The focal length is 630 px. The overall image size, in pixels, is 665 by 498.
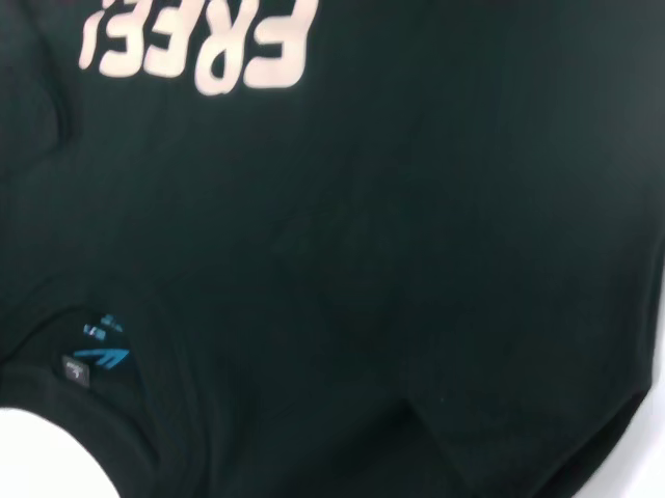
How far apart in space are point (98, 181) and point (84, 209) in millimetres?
17

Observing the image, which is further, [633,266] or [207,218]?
[207,218]

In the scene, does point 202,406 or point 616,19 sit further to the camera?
point 202,406

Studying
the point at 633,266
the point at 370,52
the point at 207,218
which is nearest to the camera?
the point at 633,266

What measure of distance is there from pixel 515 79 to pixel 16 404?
0.306m

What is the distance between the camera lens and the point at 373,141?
24.9cm

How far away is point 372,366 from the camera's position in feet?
0.760

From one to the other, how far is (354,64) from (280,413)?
145mm

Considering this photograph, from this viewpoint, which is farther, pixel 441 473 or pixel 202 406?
pixel 202 406

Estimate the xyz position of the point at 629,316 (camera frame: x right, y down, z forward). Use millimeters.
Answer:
(86, 19, 188)

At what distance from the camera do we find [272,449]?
0.249 meters

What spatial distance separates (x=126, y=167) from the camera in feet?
1.099

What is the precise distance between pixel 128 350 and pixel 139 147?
105mm

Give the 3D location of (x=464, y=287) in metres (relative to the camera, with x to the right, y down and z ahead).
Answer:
(0.044, 0.013, 0.217)

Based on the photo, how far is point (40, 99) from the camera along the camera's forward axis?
390 mm

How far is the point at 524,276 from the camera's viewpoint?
206 mm

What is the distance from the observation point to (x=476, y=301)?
214 millimetres

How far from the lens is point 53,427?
32.9cm

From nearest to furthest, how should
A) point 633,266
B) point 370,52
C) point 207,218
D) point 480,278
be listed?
point 633,266 < point 480,278 < point 370,52 < point 207,218

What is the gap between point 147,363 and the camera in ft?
0.976

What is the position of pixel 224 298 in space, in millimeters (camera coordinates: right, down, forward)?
(-50, 21, 278)

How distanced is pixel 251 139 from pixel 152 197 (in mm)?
67

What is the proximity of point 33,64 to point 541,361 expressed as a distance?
357mm
